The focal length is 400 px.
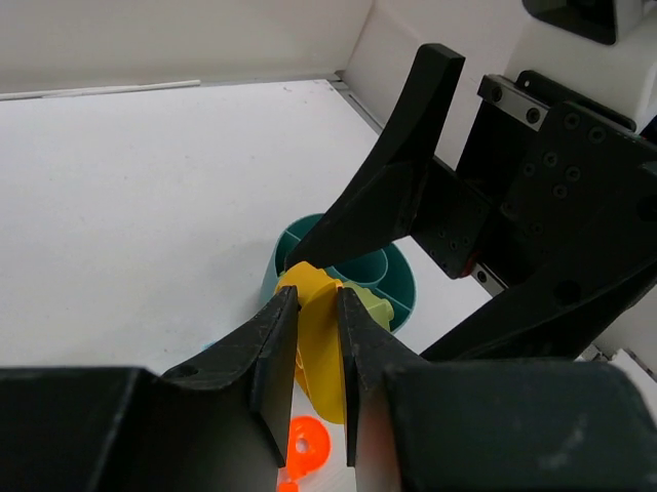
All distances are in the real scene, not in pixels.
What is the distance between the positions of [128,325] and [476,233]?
0.336 m

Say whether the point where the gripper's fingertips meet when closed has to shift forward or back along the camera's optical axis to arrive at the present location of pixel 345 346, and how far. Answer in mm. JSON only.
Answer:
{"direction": "back", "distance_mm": 57}

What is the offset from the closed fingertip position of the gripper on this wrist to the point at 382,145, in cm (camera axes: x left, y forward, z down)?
(-2.9, 3.6, -6.6)

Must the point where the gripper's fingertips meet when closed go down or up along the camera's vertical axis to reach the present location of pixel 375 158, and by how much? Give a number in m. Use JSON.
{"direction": "up", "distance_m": 0.059}

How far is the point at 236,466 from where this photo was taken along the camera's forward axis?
0.063 metres

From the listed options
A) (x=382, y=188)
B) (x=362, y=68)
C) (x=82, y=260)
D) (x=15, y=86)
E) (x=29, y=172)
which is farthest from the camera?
(x=362, y=68)

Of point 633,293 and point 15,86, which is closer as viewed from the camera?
point 633,293

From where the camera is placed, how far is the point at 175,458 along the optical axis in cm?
4.2

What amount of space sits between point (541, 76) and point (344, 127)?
584 millimetres

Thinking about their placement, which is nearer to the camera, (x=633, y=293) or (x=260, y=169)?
(x=633, y=293)

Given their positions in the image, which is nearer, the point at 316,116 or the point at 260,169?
the point at 260,169

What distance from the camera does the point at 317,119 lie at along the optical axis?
704 mm

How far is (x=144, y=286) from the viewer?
0.411 m

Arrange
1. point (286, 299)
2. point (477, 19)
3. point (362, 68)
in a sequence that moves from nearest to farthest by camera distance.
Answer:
point (286, 299) → point (477, 19) → point (362, 68)

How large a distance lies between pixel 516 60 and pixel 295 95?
2.008ft

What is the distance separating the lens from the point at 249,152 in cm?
59.0

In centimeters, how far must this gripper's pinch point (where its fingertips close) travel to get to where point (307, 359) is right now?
2.4

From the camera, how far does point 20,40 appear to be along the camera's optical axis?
1.575 ft

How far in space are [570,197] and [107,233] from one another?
1.437ft

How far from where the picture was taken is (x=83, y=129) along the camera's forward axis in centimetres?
50.8

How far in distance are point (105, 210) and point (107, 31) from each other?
26.4 cm

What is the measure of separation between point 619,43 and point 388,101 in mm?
720

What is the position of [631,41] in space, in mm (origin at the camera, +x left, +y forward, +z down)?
(-98, 130, -69)

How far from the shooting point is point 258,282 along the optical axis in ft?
1.517

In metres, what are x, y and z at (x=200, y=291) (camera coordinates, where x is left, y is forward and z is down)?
(0.140, 0.430, 0.043)

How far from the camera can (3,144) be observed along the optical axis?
0.455 m

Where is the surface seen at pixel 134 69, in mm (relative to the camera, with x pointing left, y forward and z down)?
(292, 592, -272)
